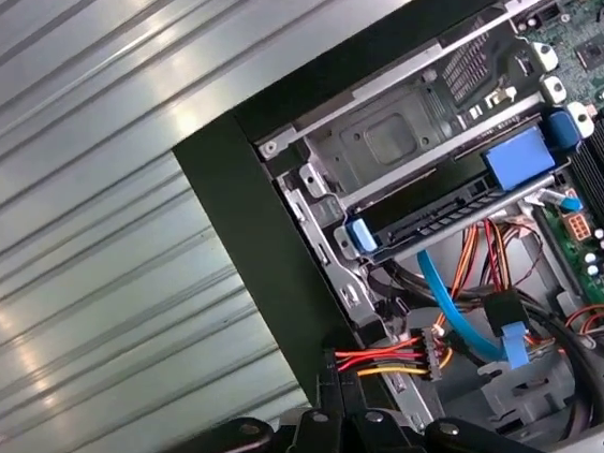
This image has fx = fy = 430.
Question: How far away from the viewer does the spot at pixel x=195, y=160 sit? A rough figure will do.
Answer: Around 20 centimeters.

Question: How far away from the viewer does the spot at pixel x=239, y=87 sit? A rough figure will do.
Answer: Around 37 centimeters.

Question: How far away from the viewer does the spot at pixel x=483, y=187 sit? A rough figure will do.
Answer: Around 20 centimeters.

Question: How far away from the viewer does the spot at pixel x=361, y=312 sit? A rough figure will do.
Answer: Around 20 centimeters.

